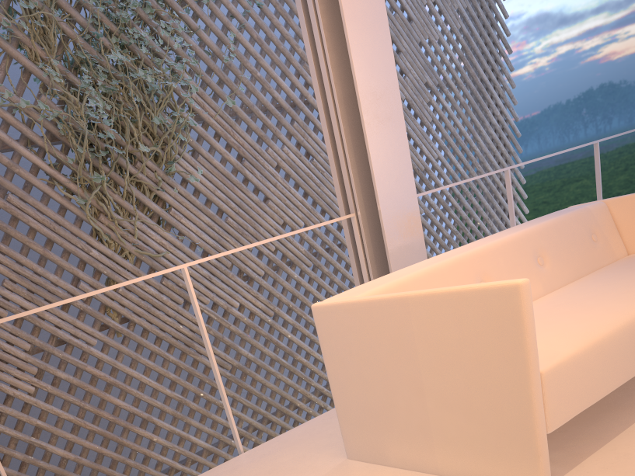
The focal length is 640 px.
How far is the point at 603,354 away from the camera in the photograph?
1.13 metres

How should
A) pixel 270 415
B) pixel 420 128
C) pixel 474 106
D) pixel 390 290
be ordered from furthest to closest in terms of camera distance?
pixel 474 106, pixel 420 128, pixel 270 415, pixel 390 290

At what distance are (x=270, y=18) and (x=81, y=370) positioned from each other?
2103mm

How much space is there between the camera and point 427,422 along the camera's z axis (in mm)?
1179

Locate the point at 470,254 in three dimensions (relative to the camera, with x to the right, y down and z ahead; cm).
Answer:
(34, 4, 153)

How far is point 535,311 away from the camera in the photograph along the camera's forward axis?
4.60 feet

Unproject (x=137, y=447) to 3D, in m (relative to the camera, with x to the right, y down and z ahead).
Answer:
(-0.85, 0.92, 2.88)

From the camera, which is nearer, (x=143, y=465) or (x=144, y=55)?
(x=143, y=465)

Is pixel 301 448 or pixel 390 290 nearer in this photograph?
pixel 390 290

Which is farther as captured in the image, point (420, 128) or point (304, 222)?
point (420, 128)

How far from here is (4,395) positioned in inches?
153

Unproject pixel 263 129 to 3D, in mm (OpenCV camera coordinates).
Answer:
(-291, -531, 3889)

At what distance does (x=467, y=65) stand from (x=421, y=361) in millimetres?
4395

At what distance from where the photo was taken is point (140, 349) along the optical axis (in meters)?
3.08

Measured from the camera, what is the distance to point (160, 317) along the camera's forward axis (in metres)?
3.13

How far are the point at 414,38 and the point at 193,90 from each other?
2.00m

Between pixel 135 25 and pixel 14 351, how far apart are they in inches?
60.9

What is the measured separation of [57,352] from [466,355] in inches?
84.6

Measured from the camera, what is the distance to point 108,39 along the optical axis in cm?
325

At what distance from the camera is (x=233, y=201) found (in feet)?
11.8

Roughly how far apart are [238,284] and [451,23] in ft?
8.52

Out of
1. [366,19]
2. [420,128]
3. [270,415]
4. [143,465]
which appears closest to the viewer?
[366,19]

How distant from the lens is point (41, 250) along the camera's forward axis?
2.79 metres
